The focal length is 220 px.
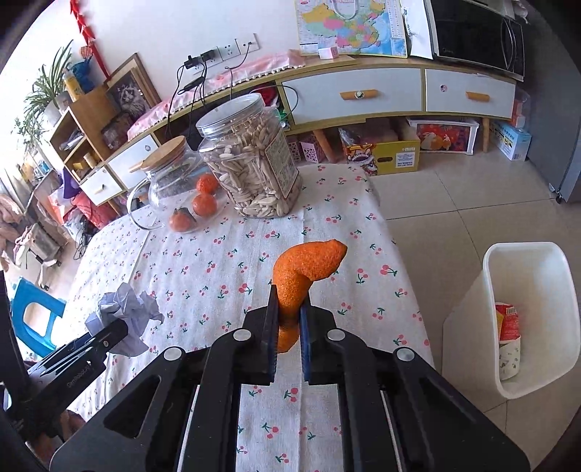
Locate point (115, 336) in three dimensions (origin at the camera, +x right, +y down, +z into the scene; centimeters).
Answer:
(-15.8, 9.0, 14.0)

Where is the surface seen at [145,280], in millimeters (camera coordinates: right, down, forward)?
(-236, 71, 304)

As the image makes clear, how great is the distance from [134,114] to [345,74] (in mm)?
1086

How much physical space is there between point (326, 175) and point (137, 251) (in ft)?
1.19

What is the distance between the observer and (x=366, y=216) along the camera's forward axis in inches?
10.55

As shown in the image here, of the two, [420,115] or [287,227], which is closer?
[287,227]

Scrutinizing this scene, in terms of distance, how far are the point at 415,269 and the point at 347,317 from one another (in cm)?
42.0

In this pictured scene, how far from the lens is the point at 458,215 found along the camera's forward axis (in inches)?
22.15

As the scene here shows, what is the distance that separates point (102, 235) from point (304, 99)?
0.74 m

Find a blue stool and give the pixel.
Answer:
(33, 320)

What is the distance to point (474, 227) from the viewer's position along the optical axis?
52.0 cm

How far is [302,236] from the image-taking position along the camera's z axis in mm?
268

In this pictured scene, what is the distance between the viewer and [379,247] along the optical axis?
0.24 m

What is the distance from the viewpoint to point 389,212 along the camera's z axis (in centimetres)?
64.8

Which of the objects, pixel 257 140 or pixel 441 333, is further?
pixel 441 333

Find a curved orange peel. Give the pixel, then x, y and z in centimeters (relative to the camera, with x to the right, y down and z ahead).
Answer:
[303, 272], at (0.6, 1.7, 10.4)

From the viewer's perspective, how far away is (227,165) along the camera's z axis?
0.25 m

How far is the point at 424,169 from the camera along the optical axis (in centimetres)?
72.1

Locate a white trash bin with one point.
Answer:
(527, 316)

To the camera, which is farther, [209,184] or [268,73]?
[268,73]
